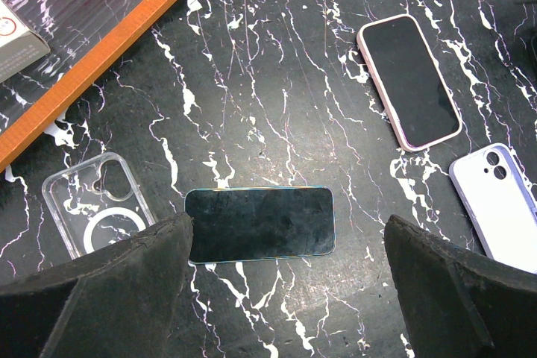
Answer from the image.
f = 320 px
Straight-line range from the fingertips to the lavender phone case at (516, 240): 32.9 cm.
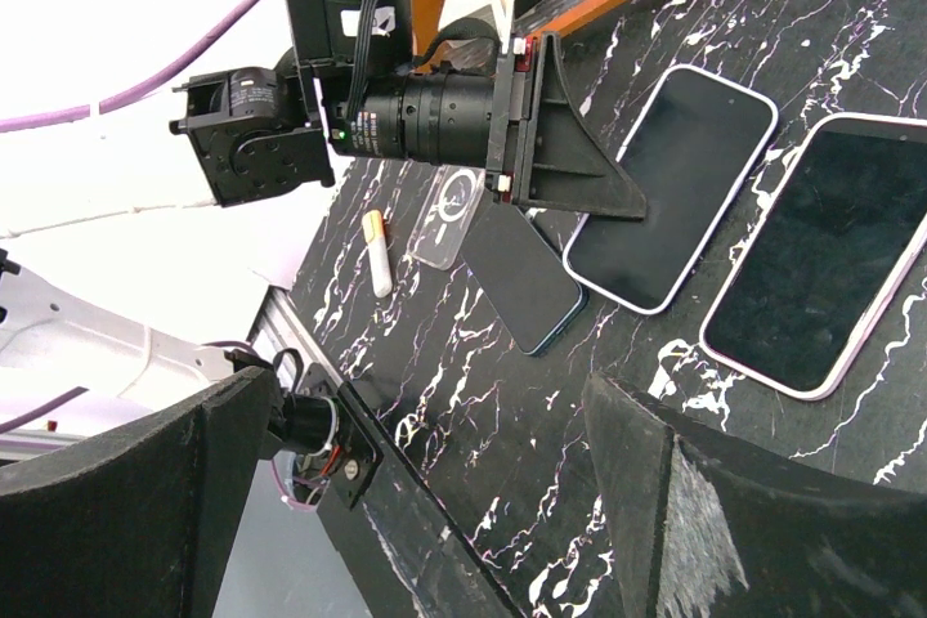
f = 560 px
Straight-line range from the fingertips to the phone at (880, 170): 27.8 cm.
